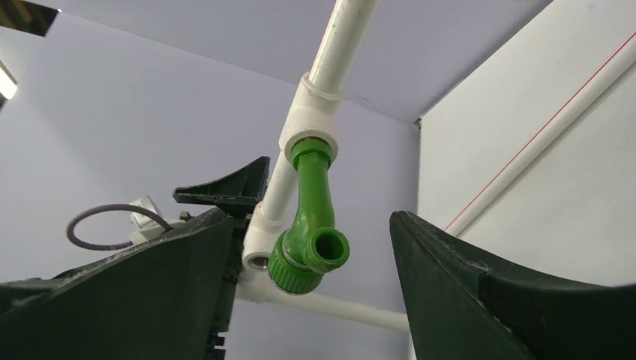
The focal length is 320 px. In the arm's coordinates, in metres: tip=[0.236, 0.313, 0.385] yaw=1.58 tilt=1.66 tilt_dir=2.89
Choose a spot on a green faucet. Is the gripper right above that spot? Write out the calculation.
Green faucet: at (313, 214)
Where the gripper would land: right of the picture
Offset right in the picture: about -0.016 m
Offset up in the picture: about 0.023 m
Picture right, in the arm's axes = (cos(yaw), sin(yaw)) = (cos(1.58), sin(1.58)) = (-0.009, 1.000)
Picture up, in the arm's axes = (-sin(yaw), cos(yaw)) = (-1.000, -0.009)
Move = offset right * picture right + offset up * picture up = -0.016 * (-0.009, 1.000) + 0.023 * (-1.000, -0.009) = (-0.023, -0.016) m
Goal = tip + move = (0.236, 0.313) + (-0.023, -0.016) = (0.213, 0.297) m
Distance to move = sqrt((-0.023)^2 + (-0.016)^2) = 0.028 m
Lined up (within 0.02 m)? 0.028 >= 0.02, so no
